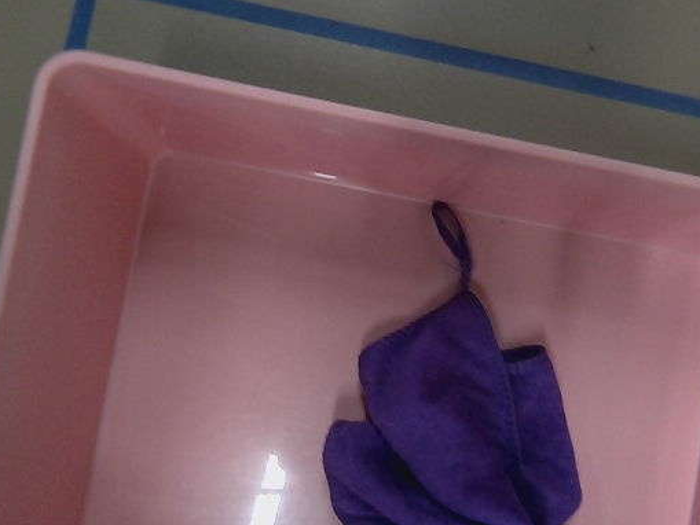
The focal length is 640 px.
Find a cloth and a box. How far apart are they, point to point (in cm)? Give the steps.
Cloth: at (454, 485), depth: about 29.1 cm
Box: at (212, 239), depth: about 31.9 cm
Difference across the image: about 16.4 cm
Depth difference = 31.9 - 29.1 = 2.8 cm
Straight-line distance = sqrt(difference across the image^2 + depth difference^2) = sqrt(16.4^2 + 2.8^2) = 16.6 cm
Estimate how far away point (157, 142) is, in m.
0.307
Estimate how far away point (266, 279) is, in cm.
32.1
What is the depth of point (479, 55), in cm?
33.4
